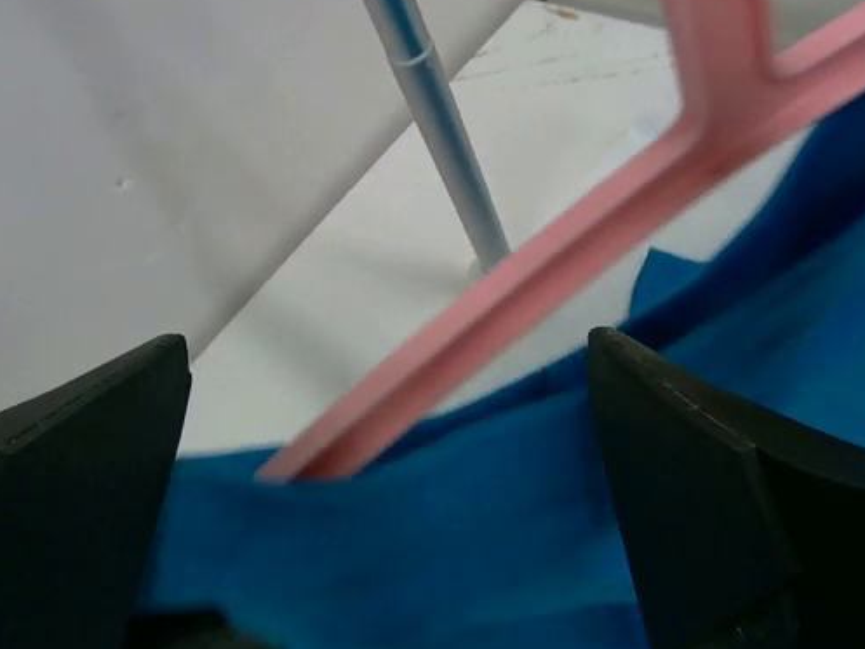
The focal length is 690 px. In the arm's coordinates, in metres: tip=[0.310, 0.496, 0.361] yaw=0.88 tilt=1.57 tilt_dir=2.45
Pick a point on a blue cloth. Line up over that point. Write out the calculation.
Blue cloth: pixel (355, 590)
Where the gripper would land: (588, 638)
Offset right in the image ≈ -0.027 m
Offset up in the image ≈ -0.034 m (measured parallel to the ground, though from here the point appears above the landing spot)
Image right, in the arm's axes = (cos(yaw), sin(yaw)) = (cos(0.88), sin(0.88)) = (0.637, 0.771)
Image up, in the arm's axes = (-sin(yaw), cos(yaw)) = (-0.771, 0.637)
Move = offset right × image right + offset up × image up = -0.027 × (0.637, 0.771) + (-0.034) × (-0.771, 0.637) = (0.009, -0.042) m
New position = tip + move = (0.310, 0.496) + (0.009, -0.042) = (0.319, 0.454) m
Distance to move = √(0.009² + (-0.042)²) = 0.043 m
Lined up before the move (within 0.02 m)? 0.043 ≥ 0.02, so no
